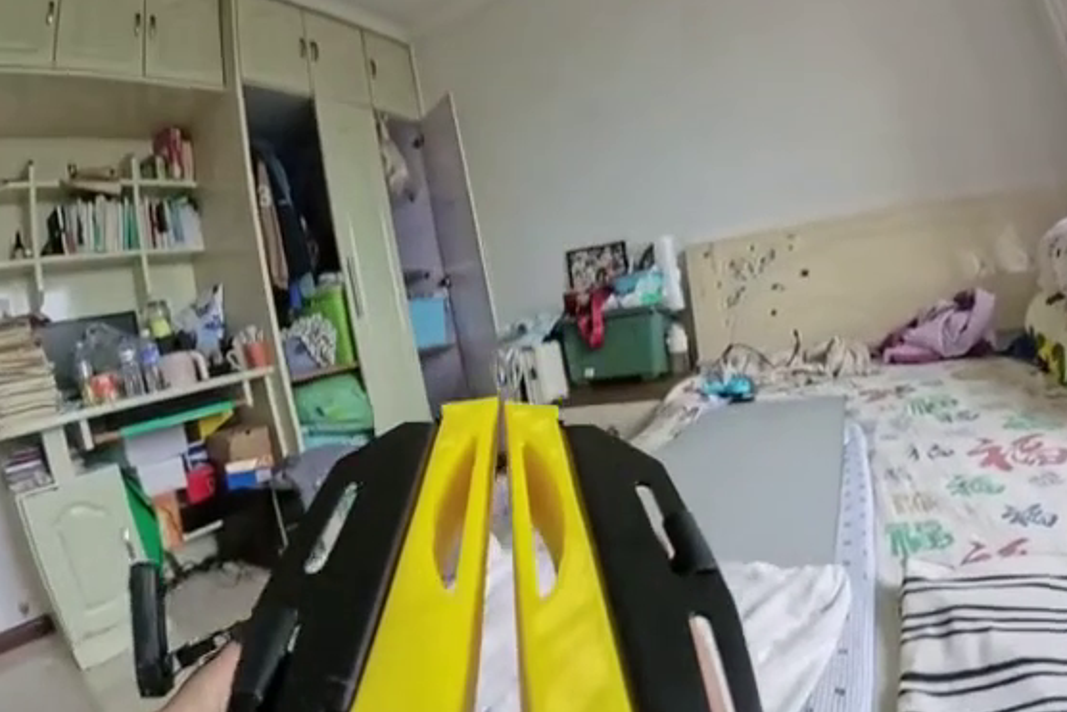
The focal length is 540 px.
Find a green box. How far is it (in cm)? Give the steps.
Location: (634, 344)
Edge pixels: (562, 350), (667, 342)
Span in pixels = sqrt((667 - 562)**2 + (350 - 342)**2) = 105 px
Actual span ~ 70.6 cm
Distance = focal length * actual span / span in pixels = 540 * 70.6 / 105 = 363.1 cm
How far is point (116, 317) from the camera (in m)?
2.894
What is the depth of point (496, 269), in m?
3.979
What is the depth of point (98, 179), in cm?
274.4
